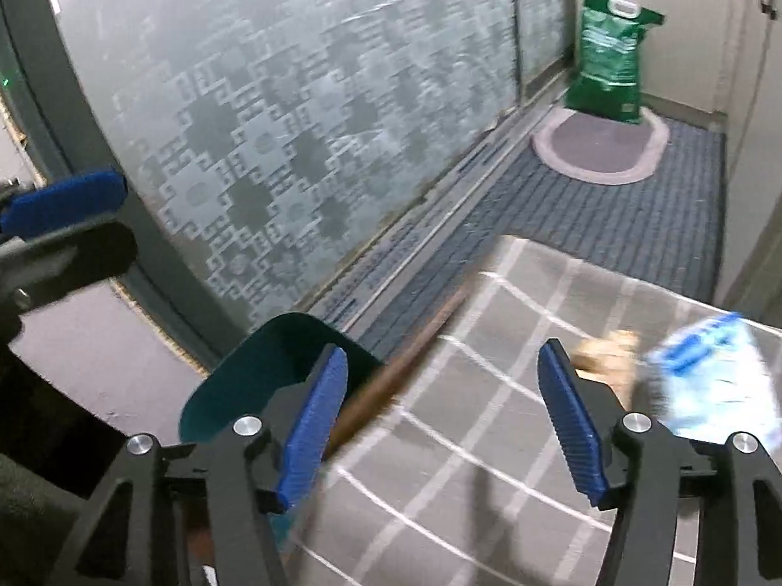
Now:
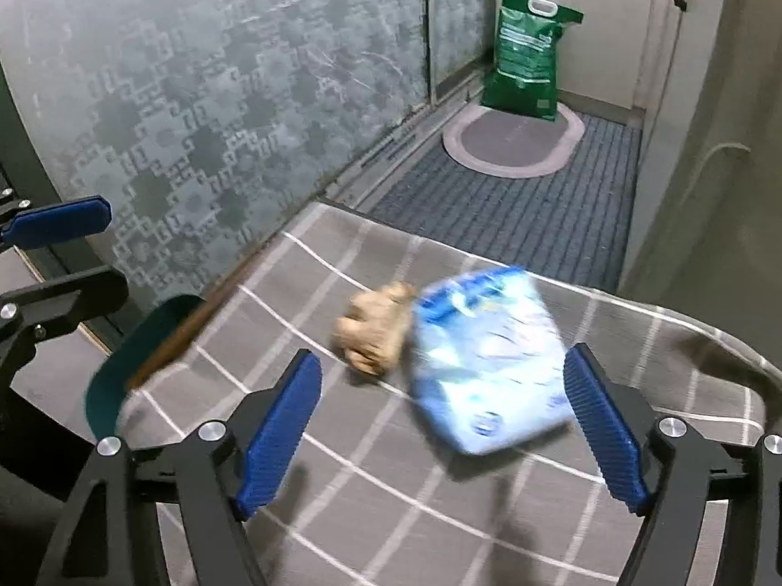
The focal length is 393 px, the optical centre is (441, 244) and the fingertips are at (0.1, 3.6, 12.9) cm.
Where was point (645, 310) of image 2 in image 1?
out of view
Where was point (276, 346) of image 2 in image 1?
[494, 403]
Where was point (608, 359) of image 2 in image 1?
out of view
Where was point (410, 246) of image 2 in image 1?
[624, 289]
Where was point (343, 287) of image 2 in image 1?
[558, 333]
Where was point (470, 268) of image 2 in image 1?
[689, 313]
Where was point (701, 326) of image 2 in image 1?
out of view
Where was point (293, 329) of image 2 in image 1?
[511, 383]
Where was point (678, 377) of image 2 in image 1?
out of view
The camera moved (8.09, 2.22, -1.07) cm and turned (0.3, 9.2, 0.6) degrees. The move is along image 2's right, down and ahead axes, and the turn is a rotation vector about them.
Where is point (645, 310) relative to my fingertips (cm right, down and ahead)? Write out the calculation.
Match in image 1: out of view, so can't triangulate
Depth by eye ≈ 15.9 cm
Right of the camera ≈ 9.2 cm
Down from the camera ≈ 3.0 cm
Offset = (right, down, depth) − fingertips = (9.2, 3.0, 15.9) − (0.1, 3.6, 12.9) = (9.1, -0.6, 3.0) cm
If I closed now, would that point be between the fingertips? no
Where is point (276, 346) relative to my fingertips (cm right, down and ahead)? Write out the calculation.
Match in image 1: (494, 403)
Lens distortion: too large to triangulate
Depth by eye ≈ 17.9 cm
Right of the camera ≈ -8.2 cm
Down from the camera ≈ 5.1 cm
Offset = (right, down, depth) − fingertips = (-8.2, 5.1, 17.9) − (0.1, 3.6, 12.9) = (-8.3, 1.5, 5.0) cm
If I closed now, would that point be between the fingertips? no
